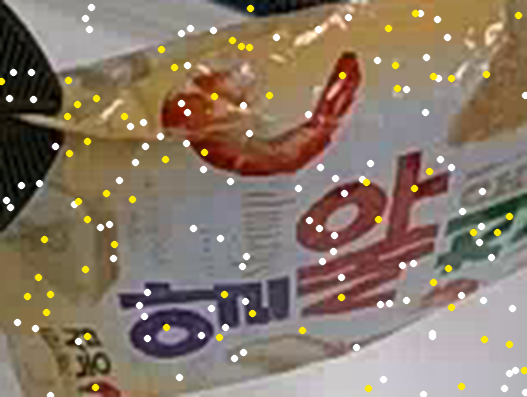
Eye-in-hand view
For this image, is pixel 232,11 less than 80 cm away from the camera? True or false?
True.
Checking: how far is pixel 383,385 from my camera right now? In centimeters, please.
About 43.9 cm.
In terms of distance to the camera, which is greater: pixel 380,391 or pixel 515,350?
Pixel 515,350.
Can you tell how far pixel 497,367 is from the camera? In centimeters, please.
About 49.2 cm.
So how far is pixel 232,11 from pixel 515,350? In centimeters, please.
About 30.7 cm.
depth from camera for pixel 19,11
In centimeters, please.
About 49.8 cm.
